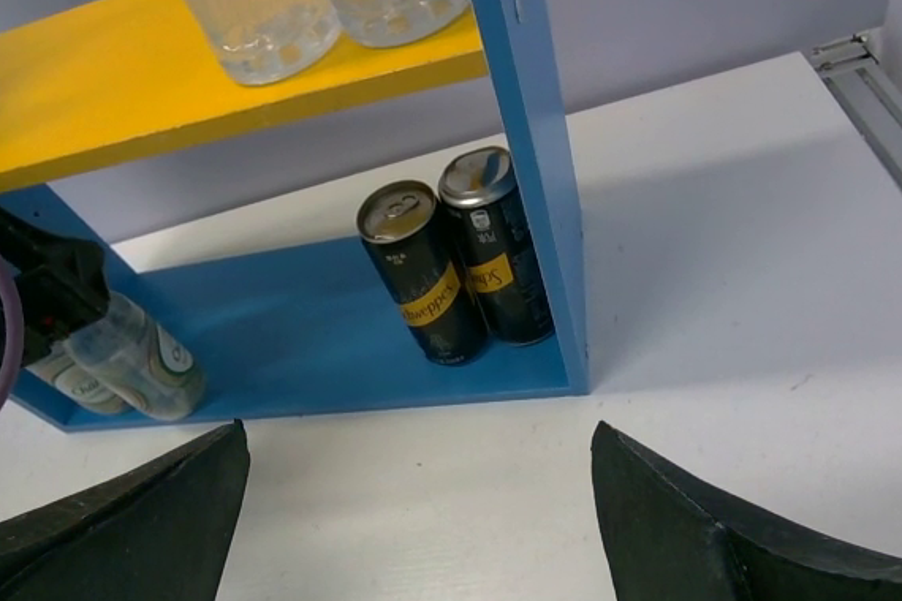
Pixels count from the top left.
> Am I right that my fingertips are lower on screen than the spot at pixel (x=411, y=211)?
Yes.
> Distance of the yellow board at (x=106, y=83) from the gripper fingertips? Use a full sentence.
Distance from the claw tips to the yellow board at (x=106, y=83) is estimated at 30.8cm.
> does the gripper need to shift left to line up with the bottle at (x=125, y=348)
Yes
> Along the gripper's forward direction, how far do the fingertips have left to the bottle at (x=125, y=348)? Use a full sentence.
Depth-wise, along the approach, the bottle at (x=125, y=348) lies in front of the fingers by 23.8cm.
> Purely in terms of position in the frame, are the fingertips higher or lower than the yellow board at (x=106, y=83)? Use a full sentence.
The fingertips are lower in the frame.
